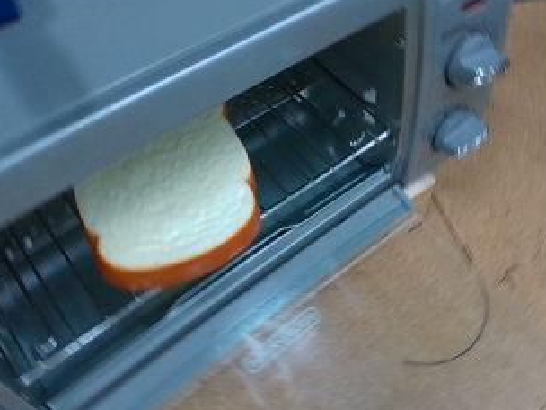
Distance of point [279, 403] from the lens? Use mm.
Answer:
approximately 402 millimetres
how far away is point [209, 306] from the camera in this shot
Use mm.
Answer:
approximately 358 millimetres
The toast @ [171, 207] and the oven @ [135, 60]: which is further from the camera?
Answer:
the toast
